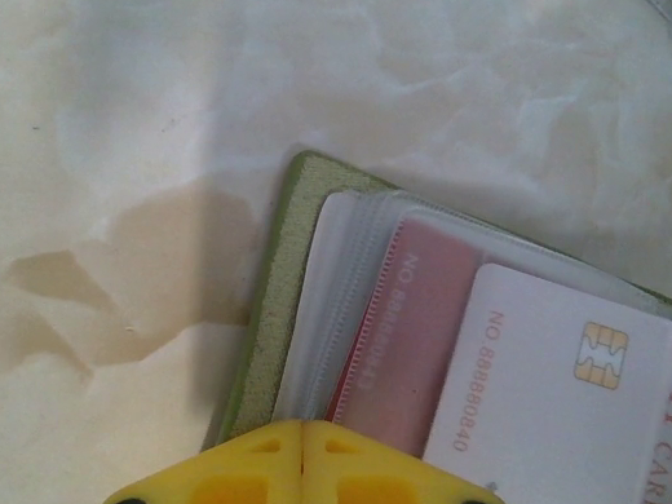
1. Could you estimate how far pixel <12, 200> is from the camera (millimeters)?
72 mm
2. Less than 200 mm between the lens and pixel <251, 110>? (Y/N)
Y
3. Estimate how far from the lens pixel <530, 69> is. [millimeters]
123 mm
